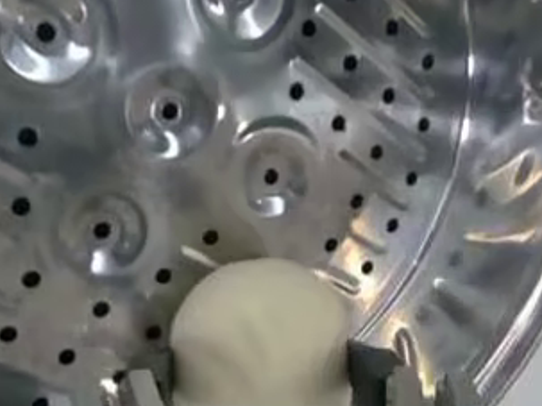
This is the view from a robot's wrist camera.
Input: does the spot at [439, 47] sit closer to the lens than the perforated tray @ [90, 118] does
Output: No
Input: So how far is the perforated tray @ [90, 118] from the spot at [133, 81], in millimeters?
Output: 21 millimeters
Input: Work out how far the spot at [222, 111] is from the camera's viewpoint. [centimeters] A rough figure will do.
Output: 23 centimeters
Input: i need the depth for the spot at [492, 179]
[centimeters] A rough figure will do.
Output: 26 centimeters
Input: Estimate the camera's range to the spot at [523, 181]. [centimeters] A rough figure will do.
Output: 25 centimeters
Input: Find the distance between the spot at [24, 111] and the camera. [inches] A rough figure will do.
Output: 8 inches
